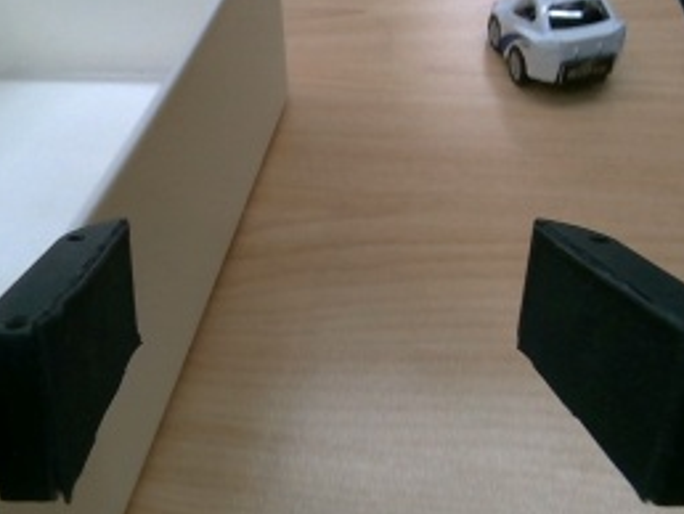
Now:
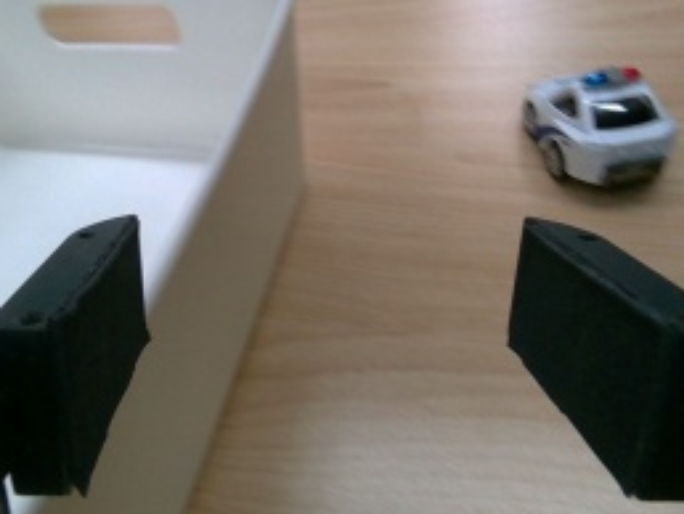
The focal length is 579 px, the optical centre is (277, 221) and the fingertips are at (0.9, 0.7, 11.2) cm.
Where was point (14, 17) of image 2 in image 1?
out of view
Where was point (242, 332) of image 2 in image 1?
[228, 224]
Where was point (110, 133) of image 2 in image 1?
[98, 62]
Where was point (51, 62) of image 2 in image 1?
out of view
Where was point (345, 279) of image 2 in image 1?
[325, 173]
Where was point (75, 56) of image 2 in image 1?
out of view
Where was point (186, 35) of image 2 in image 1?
out of view
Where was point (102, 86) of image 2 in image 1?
[91, 11]
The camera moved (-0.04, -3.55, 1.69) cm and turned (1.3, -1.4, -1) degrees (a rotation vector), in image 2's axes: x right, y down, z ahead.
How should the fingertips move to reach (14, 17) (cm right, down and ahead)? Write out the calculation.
Same point in image 1: out of view, so can't triangulate
Estimated depth ≈ 26.3 cm
Right of the camera = (x − centre x) × depth ÷ focal length = (14 − 277) × 26.3 ÷ 579 = -11.9 cm
Down from the camera = (y − centre y) × depth ÷ focal length = (17 − 221) × 26.3 ÷ 579 = -9.3 cm
Offset = (right, down, depth) − fingertips = (-11.9, -9.3, 26.3) − (0.9, 0.7, 11.2) = (-12.8, -10.0, 15.1) cm
Between the fingers? no
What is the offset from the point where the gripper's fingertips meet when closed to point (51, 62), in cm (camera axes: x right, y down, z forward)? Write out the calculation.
Same point in image 1: out of view, so can't triangulate
Estimated depth ≈ 27.4 cm
Right of the camera = (x − centre x) × depth ÷ focal length = (51 − 277) × 27.4 ÷ 579 = -10.7 cm
Down from the camera = (y − centre y) × depth ÷ focal length = (62 − 221) × 27.4 ÷ 579 = -7.5 cm
Offset = (right, down, depth) − fingertips = (-10.7, -7.5, 27.4) − (0.9, 0.7, 11.2) = (-11.6, -8.2, 16.2) cm
Between the fingers? no
